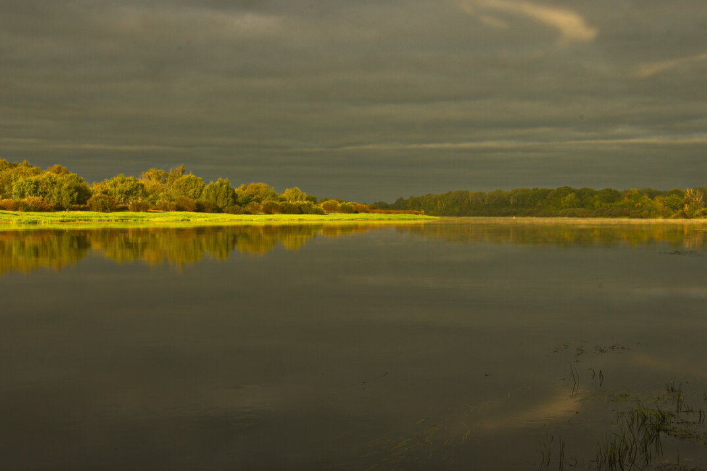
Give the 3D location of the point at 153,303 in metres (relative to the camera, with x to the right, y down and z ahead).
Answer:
(-6.62, 2.25, 20.33)

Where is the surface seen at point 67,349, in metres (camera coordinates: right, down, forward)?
(-6.47, 2.58, 13.82)

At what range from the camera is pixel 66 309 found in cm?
1910

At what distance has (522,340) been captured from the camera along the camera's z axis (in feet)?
49.5

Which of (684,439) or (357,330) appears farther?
(357,330)

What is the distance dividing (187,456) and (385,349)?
22.3 feet

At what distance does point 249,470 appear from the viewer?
756cm

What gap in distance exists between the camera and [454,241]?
60972 mm

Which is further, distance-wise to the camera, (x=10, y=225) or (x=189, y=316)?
(x=10, y=225)

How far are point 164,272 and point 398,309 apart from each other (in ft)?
47.4

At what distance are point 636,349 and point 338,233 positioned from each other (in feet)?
213

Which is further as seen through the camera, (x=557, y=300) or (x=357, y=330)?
(x=557, y=300)

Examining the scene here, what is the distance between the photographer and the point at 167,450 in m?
8.04

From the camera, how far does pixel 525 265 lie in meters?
34.8

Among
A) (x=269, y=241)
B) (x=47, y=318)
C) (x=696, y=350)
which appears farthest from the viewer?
(x=269, y=241)

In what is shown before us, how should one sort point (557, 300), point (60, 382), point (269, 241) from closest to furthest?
point (60, 382) < point (557, 300) < point (269, 241)

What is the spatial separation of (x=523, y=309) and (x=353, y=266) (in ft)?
49.8

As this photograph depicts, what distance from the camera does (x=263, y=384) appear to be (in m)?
11.1

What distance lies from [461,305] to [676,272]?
54.0 feet

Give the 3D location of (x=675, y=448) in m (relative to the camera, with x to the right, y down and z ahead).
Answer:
(4.34, 2.88, 8.29)

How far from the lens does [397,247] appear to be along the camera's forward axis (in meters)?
52.0

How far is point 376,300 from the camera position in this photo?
2168 cm

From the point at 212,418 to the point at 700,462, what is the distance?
264 inches
